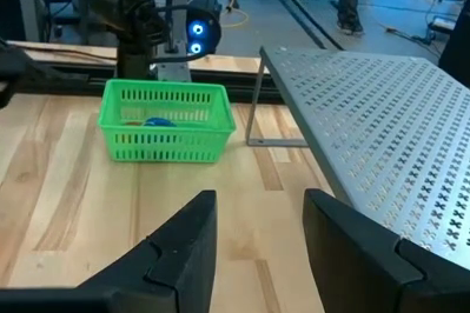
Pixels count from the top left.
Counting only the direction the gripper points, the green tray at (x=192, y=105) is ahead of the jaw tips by 0.414 meters.
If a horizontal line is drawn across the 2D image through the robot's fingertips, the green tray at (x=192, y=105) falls above it.
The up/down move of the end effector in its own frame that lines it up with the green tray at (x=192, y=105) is 0.074 meters down.
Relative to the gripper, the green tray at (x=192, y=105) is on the left.
